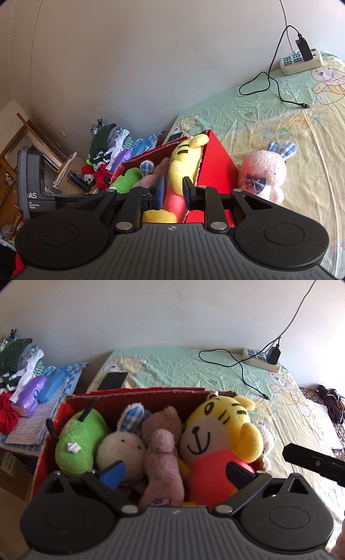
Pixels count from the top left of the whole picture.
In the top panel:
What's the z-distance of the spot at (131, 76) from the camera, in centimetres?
Close to 75.0 centimetres.
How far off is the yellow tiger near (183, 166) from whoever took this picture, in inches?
8.1 inches, roughly.
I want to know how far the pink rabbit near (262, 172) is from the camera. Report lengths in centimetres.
That's 21.3 centimetres.
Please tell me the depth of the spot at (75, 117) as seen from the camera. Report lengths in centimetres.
Estimated at 123.4 centimetres.
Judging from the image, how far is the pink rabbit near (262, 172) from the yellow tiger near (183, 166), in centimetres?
The distance is about 12.5 centimetres.
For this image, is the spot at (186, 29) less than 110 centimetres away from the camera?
Yes.
